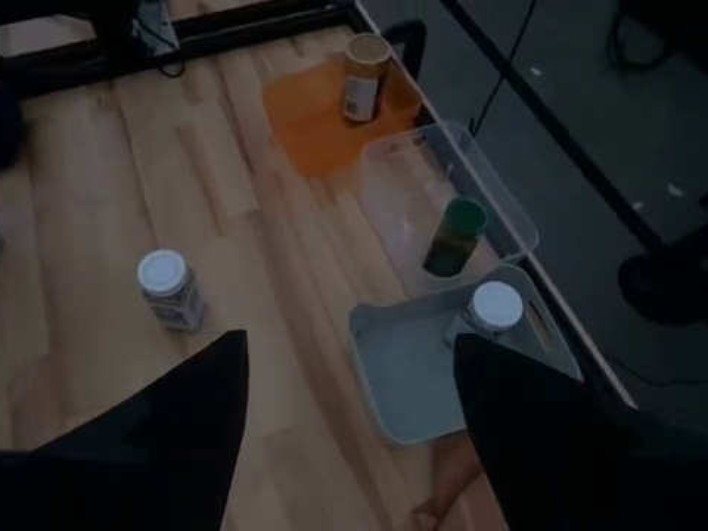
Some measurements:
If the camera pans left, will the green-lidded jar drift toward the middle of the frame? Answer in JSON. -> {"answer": "no"}
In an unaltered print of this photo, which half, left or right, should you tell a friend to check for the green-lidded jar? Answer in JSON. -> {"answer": "right"}
